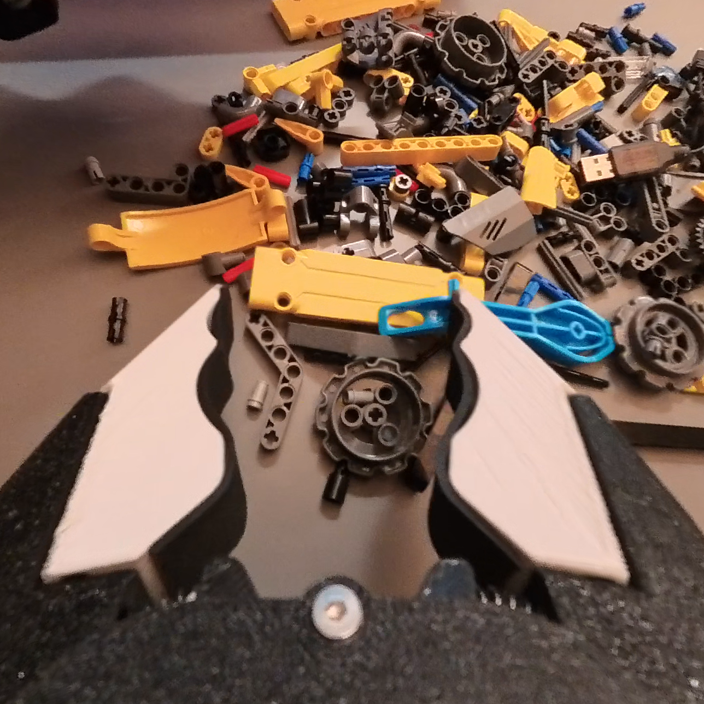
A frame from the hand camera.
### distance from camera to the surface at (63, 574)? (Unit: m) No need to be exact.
0.06 m

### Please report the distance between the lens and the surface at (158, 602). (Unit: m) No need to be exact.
0.07 m

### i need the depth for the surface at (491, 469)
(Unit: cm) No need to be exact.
8 cm

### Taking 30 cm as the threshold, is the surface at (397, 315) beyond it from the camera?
No

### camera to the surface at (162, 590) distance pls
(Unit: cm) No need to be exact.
7 cm

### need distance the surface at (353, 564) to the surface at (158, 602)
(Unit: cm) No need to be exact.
9 cm

